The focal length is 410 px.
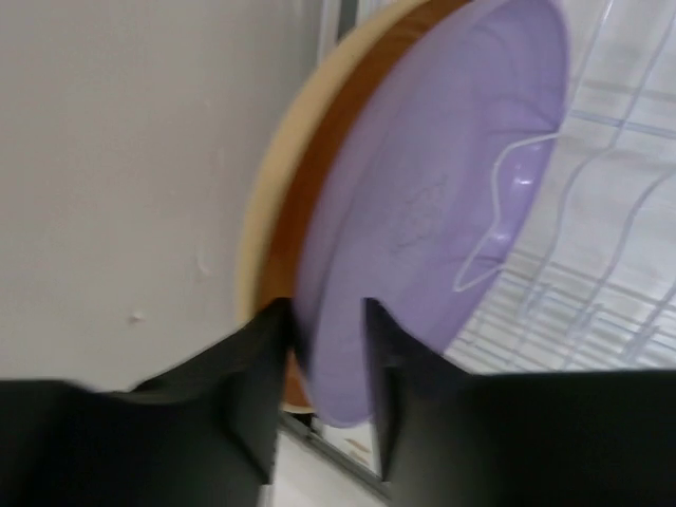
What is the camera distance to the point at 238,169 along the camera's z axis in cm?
31.1

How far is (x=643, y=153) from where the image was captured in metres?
0.227

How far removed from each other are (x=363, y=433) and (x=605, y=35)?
399 mm

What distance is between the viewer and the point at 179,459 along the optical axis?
54 mm

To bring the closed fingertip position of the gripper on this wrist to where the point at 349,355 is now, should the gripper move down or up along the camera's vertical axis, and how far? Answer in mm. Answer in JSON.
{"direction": "down", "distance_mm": 28}

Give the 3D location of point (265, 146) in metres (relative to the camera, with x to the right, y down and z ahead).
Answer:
(-0.060, -0.090, 0.327)

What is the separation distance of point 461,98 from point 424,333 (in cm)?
13.3

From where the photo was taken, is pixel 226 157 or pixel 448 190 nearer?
pixel 448 190

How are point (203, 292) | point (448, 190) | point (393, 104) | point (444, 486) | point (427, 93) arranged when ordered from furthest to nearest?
point (203, 292) → point (448, 190) → point (427, 93) → point (393, 104) → point (444, 486)

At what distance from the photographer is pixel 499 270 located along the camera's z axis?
0.883 ft

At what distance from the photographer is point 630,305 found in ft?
0.845

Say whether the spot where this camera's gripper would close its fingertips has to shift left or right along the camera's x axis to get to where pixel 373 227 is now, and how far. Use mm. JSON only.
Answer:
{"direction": "right", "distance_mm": 19}

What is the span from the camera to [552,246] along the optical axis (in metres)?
0.270

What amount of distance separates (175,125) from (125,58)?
0.047 metres

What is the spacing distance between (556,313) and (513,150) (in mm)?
126

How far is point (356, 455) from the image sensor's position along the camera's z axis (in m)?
0.465

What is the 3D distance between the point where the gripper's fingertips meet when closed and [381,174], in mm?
54

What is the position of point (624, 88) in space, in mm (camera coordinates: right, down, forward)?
(153, -92, 220)

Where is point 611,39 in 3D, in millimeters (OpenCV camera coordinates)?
(143, -116, 216)

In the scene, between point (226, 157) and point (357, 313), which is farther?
point (226, 157)

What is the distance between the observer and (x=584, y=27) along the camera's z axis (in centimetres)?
21.9

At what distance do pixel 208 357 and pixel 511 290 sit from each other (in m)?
0.255

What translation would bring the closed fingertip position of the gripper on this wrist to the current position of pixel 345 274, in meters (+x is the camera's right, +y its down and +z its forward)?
(0.008, -0.010, 0.019)

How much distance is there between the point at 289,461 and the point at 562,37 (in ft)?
1.761

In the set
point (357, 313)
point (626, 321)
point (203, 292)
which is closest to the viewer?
point (357, 313)

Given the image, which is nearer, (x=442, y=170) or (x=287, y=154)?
(x=287, y=154)

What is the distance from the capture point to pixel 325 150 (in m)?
0.117
